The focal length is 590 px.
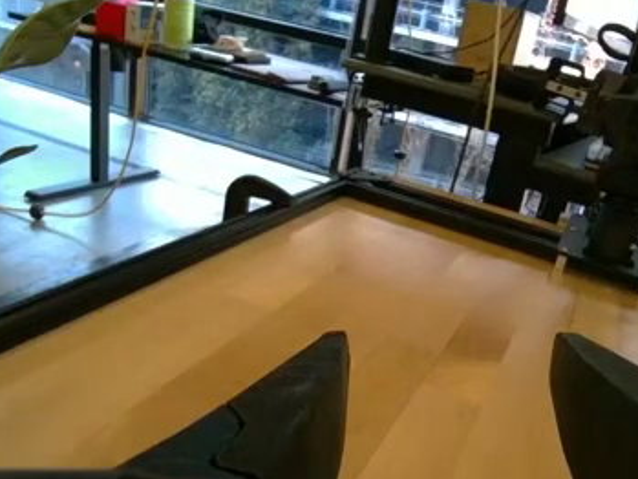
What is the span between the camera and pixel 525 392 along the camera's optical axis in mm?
442

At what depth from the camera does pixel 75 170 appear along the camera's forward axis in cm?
308.8

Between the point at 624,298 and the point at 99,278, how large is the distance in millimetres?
548

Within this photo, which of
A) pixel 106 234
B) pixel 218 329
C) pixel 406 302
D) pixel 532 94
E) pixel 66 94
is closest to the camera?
pixel 218 329

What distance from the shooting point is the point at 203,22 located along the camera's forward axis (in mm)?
2610

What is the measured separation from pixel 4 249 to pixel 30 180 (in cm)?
70.5

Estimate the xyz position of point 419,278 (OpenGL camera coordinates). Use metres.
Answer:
(0.107, -0.041, -0.613)

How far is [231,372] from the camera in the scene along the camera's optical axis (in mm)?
419

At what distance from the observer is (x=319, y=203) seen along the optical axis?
2.519 ft

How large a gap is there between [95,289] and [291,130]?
320.2cm

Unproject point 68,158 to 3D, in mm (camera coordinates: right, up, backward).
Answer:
(-1269, 414, -3246)

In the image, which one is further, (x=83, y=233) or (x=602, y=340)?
(x=83, y=233)

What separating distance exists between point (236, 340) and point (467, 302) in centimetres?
24.0

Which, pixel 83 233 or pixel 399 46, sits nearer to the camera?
pixel 399 46

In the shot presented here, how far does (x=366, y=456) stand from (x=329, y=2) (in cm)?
339.9

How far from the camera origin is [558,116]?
3.271 feet

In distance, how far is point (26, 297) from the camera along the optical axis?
0.438 metres

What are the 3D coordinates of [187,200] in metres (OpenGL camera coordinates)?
(-0.636, 0.191, -3.045)

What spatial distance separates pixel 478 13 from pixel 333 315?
942 mm

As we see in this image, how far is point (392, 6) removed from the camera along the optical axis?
125.6cm

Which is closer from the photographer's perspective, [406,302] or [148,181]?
[406,302]

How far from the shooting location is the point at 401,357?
46.7cm

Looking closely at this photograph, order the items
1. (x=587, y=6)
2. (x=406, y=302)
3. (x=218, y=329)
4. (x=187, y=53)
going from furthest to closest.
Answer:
(x=587, y=6), (x=187, y=53), (x=406, y=302), (x=218, y=329)
